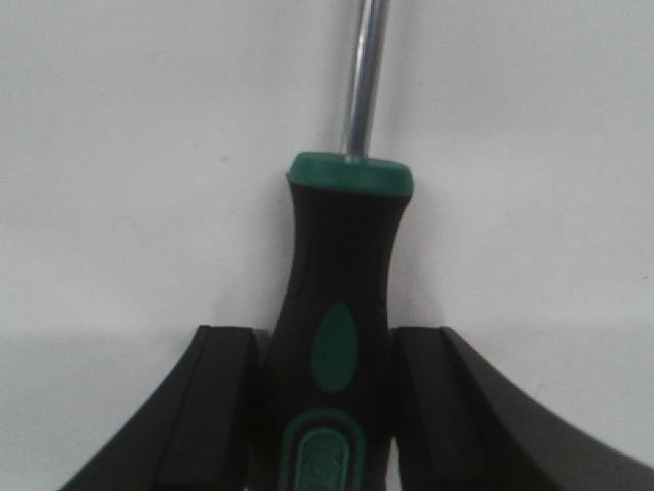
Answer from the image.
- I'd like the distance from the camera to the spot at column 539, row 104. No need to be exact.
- about 5 inches
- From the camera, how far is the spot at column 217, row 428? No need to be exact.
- about 3 inches
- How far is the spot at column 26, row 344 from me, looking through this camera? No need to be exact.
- about 5 inches
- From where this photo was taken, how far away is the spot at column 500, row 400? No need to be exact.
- about 3 inches
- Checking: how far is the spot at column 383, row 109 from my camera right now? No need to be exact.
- about 5 inches
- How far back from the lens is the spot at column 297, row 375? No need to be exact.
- about 4 inches
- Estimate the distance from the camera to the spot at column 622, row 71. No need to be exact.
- about 5 inches
